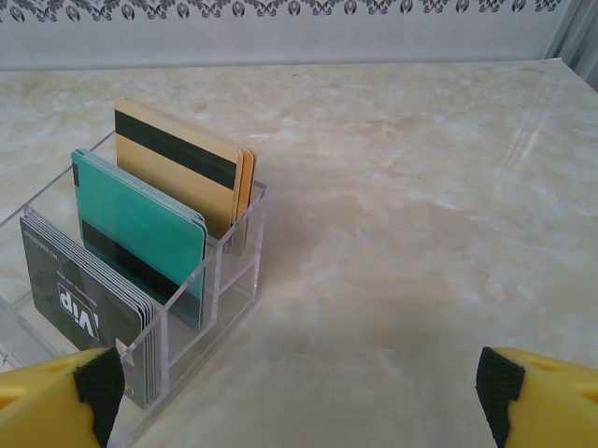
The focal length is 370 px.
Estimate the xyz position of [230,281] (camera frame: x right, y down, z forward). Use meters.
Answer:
(-0.032, 0.025, 0.171)

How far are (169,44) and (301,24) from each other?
0.148m

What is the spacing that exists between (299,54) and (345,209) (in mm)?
259

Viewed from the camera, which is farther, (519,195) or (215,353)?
(519,195)

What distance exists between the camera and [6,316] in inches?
7.33

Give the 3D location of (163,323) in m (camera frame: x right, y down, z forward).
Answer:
(-0.053, 0.037, 0.141)

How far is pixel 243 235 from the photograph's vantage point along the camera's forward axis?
16.7 centimetres

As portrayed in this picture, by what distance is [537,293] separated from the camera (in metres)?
0.198

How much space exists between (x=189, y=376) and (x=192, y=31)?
1.219ft

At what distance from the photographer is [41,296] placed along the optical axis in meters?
0.179

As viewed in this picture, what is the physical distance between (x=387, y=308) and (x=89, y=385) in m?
0.146

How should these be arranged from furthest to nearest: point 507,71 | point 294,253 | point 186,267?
point 507,71, point 294,253, point 186,267

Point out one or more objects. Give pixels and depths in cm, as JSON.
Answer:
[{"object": "box", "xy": [215, 280], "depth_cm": 15.8}]

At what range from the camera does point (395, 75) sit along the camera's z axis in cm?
37.0

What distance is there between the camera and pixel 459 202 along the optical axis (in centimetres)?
24.6

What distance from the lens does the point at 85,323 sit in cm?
16.0

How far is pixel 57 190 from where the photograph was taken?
25.9cm
